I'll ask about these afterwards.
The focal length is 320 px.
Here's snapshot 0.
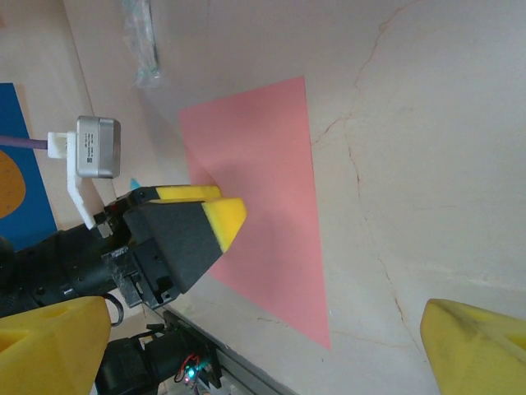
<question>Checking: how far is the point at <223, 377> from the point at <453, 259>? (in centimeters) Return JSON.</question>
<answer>{"estimate_cm": 40.3}</answer>
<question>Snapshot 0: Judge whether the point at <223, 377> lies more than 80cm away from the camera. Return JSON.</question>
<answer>{"estimate": false}</answer>
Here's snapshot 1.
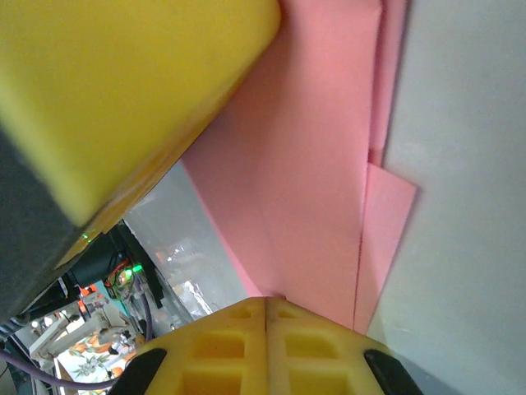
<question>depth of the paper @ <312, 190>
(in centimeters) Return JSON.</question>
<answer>{"estimate_cm": 6.1}</answer>
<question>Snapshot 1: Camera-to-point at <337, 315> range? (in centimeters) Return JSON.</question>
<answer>{"estimate_cm": 7.4}</answer>
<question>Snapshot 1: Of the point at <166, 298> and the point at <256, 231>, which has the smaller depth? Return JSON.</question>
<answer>{"estimate": "point at <256, 231>"}</answer>
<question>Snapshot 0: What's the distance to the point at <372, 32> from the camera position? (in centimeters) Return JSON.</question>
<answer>{"estimate_cm": 15.3}</answer>
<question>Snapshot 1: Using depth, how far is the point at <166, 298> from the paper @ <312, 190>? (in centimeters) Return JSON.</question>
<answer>{"estimate_cm": 30.8}</answer>
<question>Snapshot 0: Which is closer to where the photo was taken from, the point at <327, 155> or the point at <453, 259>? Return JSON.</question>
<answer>{"estimate": "point at <453, 259>"}</answer>
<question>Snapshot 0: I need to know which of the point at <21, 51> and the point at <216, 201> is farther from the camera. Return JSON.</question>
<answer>{"estimate": "point at <21, 51>"}</answer>
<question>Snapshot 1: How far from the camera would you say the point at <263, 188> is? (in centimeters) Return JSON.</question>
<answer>{"estimate_cm": 7.7}</answer>
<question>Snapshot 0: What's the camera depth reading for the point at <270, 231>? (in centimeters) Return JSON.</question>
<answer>{"estimate_cm": 26.6}</answer>
